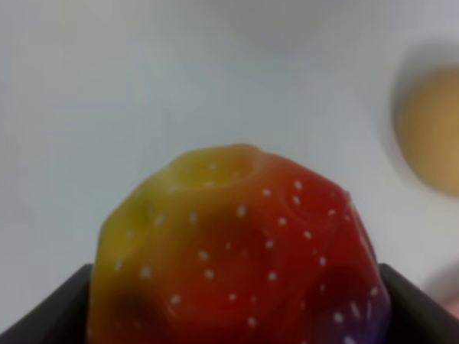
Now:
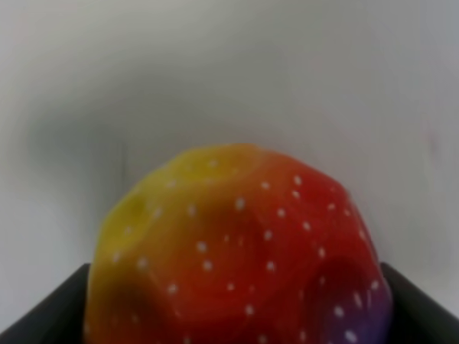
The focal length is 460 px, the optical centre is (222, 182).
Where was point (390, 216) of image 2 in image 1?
[289, 142]
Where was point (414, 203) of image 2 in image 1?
[298, 136]
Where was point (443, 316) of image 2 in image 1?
on the gripper
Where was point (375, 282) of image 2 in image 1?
on the gripper
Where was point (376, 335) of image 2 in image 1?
on the gripper
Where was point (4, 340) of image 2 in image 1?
on the gripper
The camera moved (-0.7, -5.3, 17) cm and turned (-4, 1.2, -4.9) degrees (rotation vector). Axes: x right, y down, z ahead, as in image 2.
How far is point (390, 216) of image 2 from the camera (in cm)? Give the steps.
Match in image 1: (289, 142)
Lens distortion: small
Corrected for the turn = (289, 142) rotated by (4, -1.2, 4.9) degrees = (284, 115)
Shift in x = 284 − 390 = -106 px
Pixels from centre = 284 − 222 = 62 px
Depth = (focal length × move right − pixels from centre × move ahead) / shift = (460 × (-0.7) − 62 × 17) / (-106) = (-322 − 1054) / (-106) = -1376 / (-106) = 13.0 cm
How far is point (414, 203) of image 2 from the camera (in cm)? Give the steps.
Match in image 1: (298, 136)
Lens distortion: small
Corrected for the turn = (298, 136) rotated by (4, -1.2, 4.9) degrees = (294, 110)
Shift in x = 294 − 414 = -120 px
Pixels from centre = 294 − 222 = 72 px
Depth = (focal length × move right − pixels from centre × move ahead) / shift = (460 × (-0.7) − 72 × 17) / (-120) = (-322 − 1224) / (-120) = -1546 / (-120) = 12.9 cm
